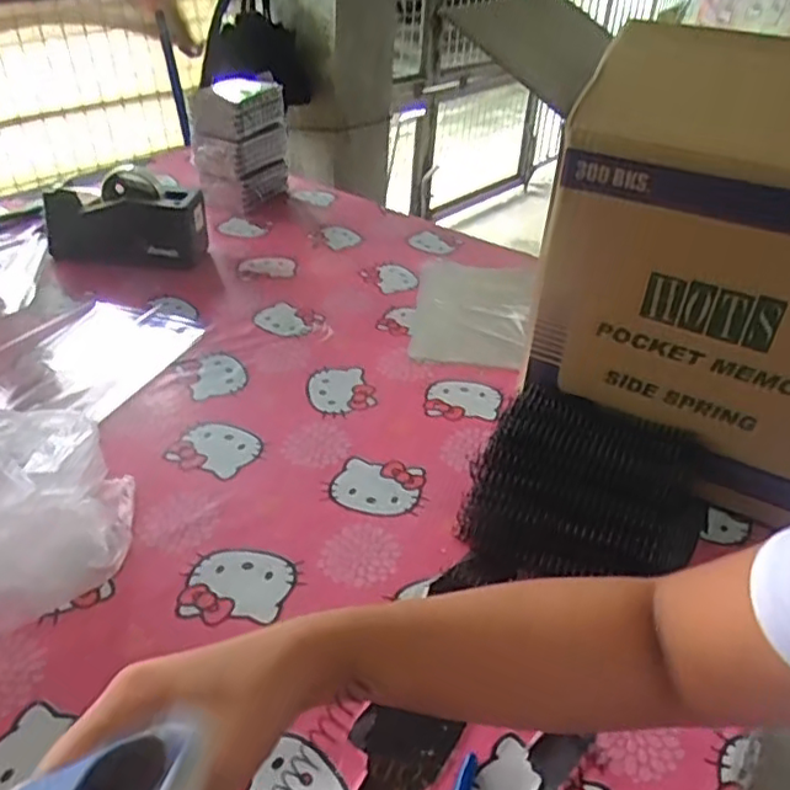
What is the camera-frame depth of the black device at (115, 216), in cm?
95.9
